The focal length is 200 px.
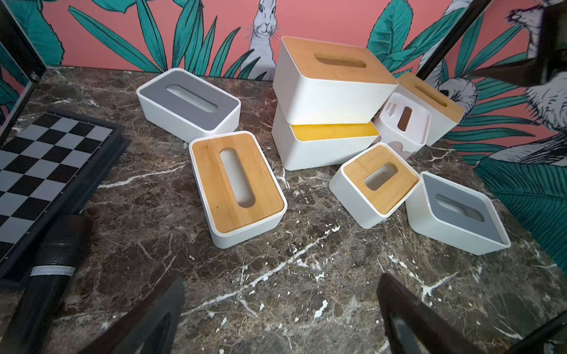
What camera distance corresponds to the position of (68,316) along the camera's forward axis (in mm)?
241

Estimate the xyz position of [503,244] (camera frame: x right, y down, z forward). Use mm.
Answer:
(448, 136, 394)

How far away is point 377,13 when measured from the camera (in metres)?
0.59

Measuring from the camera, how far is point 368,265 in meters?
0.37

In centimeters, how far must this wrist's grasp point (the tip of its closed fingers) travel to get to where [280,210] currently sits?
22.4

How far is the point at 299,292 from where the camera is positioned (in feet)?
1.04

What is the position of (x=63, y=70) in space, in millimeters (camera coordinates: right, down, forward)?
(-490, -216, 451)

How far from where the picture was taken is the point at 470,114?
675 millimetres

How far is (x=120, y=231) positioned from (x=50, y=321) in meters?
0.11

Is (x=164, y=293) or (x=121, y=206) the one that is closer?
(x=164, y=293)

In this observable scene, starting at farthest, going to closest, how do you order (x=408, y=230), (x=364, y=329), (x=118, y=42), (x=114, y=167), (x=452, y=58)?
1. (x=452, y=58)
2. (x=118, y=42)
3. (x=408, y=230)
4. (x=114, y=167)
5. (x=364, y=329)

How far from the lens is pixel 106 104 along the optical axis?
42.8cm

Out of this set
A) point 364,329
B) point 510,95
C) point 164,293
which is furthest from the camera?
point 510,95

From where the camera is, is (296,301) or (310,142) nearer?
(296,301)

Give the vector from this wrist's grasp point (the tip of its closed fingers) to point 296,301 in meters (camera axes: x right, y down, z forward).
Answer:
(0.028, 0.138, 0.212)

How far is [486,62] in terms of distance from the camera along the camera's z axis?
62.7 centimetres

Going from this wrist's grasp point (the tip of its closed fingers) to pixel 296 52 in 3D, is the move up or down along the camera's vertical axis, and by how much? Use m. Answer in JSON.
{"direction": "up", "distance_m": 0.242}

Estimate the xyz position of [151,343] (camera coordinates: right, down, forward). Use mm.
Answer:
(-50, 64, 79)

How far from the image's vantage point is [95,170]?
322 mm

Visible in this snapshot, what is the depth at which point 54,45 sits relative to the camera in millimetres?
454

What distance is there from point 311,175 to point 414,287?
27.6cm

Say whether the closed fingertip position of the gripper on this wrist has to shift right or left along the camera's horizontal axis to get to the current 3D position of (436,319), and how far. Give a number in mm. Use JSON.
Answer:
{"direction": "right", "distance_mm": 52}

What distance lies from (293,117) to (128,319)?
0.34 m

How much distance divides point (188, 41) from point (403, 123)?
595 mm

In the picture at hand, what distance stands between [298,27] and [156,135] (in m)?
0.47

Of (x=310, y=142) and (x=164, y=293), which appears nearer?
(x=164, y=293)

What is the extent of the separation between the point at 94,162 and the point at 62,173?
0.04 meters
